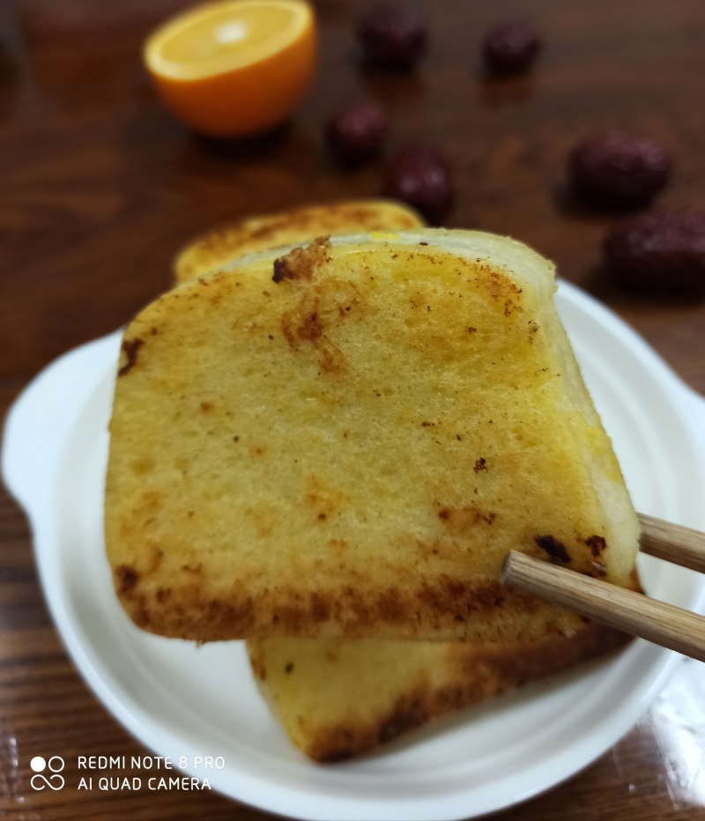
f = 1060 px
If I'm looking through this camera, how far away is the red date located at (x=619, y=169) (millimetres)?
About 369 millimetres
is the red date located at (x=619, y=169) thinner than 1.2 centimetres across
No
